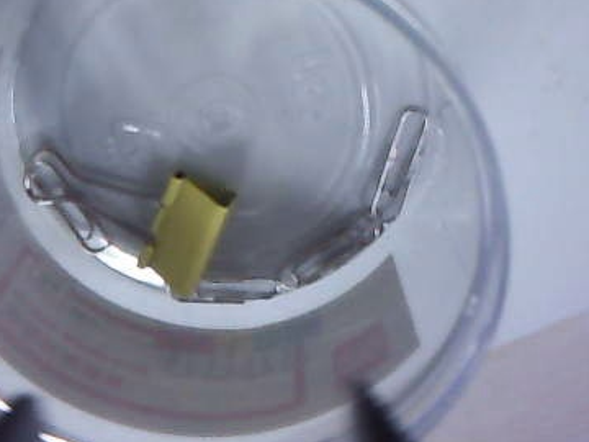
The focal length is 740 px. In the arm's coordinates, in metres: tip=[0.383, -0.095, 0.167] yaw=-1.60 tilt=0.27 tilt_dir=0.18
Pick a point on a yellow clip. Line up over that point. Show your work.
Yellow clip: pixel (192, 215)
Spot straight below the gripper: (249, 186)
Error right in the image ~ -0.013 m
Error up in the image ~ -0.005 m
Image right, in the arm's axes = (cos(yaw), sin(yaw)) = (cos(-1.60), sin(-1.60)) = (-0.029, -1.000)
Image up, in the arm's axes = (-sin(yaw), cos(yaw)) = (1.000, -0.029)
Move = error right * image right + error up * image up = -0.013 * (-0.029, -1.000) + (-0.005) * (1.000, -0.029) = (-0.005, 0.013) m
Target = tip + move = (0.383, -0.095) + (-0.005, 0.013) = (0.378, -0.082) m
Length of the move = sqrt((-0.005)**2 + 0.013**2) = 0.014 m
Lined up to begin with (within 0.02 m)? 0.014 < 0.02, so yes
